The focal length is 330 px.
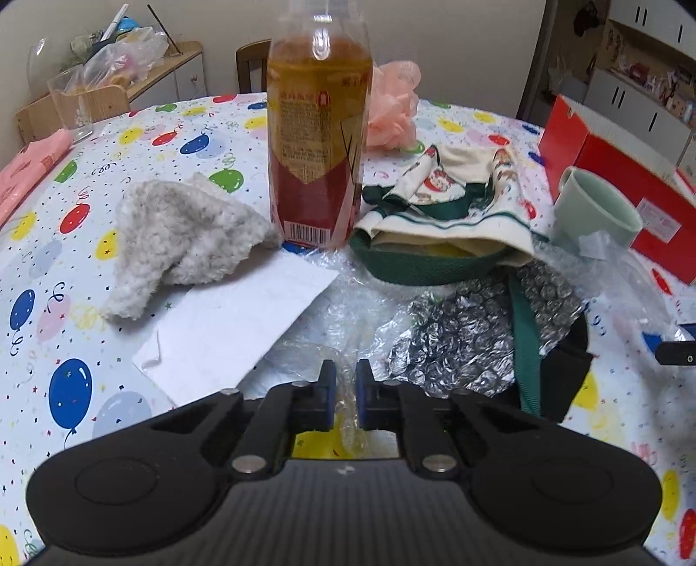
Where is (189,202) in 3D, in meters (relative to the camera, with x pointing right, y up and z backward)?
(-0.105, 0.058, -0.195)

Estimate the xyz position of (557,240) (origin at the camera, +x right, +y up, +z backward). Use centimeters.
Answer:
(19.9, 4.6, -25.6)

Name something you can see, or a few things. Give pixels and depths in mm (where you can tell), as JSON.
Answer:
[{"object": "tall tea bottle", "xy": [319, 130], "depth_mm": 173}, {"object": "white sheet", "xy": [235, 322], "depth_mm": 196}, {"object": "pink mesh puff", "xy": [391, 117]}, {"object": "clear plastic bag", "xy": [322, 322]}, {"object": "fuzzy grey-white cloth", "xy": [182, 235], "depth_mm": 195}]

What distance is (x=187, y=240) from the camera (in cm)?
19.6

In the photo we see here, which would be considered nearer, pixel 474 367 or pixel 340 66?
pixel 340 66

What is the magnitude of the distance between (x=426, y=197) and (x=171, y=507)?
29.3 cm

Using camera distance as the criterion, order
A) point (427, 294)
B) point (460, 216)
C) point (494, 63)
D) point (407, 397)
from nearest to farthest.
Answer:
point (407, 397) → point (427, 294) → point (460, 216) → point (494, 63)

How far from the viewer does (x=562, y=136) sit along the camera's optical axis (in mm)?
329

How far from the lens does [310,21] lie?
13.1cm

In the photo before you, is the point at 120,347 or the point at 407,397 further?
the point at 120,347

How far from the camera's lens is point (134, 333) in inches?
7.44

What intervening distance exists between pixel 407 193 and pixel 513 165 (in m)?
0.106

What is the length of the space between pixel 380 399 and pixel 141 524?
3.04 inches

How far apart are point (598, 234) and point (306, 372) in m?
0.255

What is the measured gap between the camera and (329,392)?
0.339 feet

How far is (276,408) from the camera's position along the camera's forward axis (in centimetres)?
8.3

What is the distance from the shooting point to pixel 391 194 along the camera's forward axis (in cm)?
26.4

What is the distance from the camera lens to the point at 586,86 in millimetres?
1672
